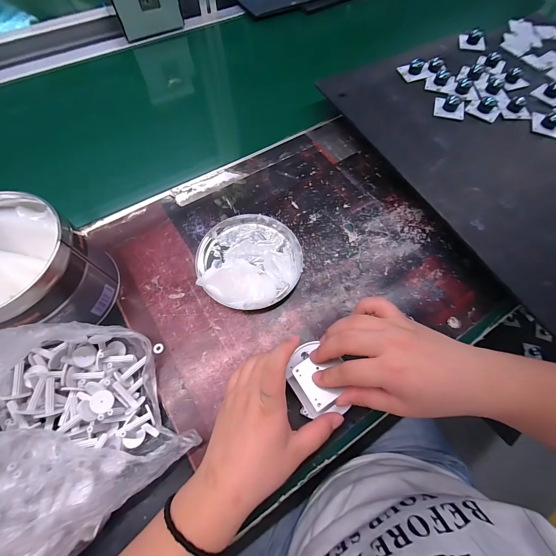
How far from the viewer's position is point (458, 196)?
1.143 ft

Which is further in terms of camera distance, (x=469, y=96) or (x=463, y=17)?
(x=463, y=17)

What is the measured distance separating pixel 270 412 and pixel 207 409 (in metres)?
0.093

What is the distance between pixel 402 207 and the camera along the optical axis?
15.08 inches

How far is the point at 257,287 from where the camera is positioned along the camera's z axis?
1.015 ft

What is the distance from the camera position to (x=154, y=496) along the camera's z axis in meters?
0.248

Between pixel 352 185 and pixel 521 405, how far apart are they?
313 millimetres

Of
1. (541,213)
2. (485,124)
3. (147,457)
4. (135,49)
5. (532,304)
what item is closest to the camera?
(147,457)

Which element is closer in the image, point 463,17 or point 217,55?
point 217,55

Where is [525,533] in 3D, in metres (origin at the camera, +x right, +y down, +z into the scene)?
(0.182, 0.188, 0.198)

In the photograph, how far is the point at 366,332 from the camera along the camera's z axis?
0.216 m

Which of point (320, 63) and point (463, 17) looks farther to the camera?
point (463, 17)

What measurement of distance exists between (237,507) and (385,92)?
55.9 cm

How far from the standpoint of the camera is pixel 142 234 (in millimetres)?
359

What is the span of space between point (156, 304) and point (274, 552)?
356mm

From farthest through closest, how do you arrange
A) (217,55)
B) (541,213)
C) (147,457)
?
(217,55), (541,213), (147,457)

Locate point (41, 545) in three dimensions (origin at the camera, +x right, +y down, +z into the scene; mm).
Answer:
(-174, 196, 198)

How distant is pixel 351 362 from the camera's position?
21.5 cm

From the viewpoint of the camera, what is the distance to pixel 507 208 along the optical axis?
0.338 metres

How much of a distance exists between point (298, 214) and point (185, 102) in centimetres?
64.3

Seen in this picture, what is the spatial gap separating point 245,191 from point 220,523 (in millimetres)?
361

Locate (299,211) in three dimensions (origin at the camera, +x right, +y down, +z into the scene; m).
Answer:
(0.030, -0.094, 0.378)

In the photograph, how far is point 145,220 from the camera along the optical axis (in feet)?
1.210
